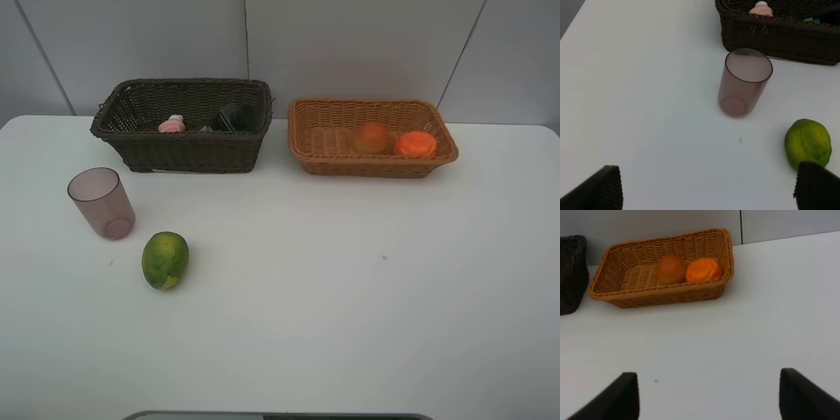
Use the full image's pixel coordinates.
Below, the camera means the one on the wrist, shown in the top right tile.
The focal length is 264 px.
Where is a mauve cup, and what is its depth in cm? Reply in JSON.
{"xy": [744, 83], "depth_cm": 35.6}
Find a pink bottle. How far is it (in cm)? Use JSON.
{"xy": [761, 9], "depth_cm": 53.4}
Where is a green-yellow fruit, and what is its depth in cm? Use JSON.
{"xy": [808, 141], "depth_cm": 36.1}
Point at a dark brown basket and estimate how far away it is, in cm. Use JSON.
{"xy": [778, 35], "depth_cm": 47.4}
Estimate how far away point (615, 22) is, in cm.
54.0
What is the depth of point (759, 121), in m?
0.44
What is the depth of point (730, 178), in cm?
37.3
